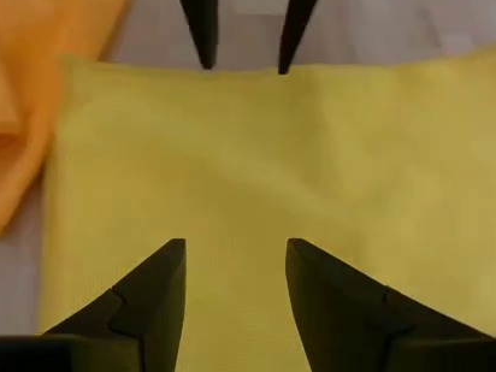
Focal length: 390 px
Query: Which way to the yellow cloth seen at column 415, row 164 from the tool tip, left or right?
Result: right
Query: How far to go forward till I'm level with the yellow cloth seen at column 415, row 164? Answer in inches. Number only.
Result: 4.5
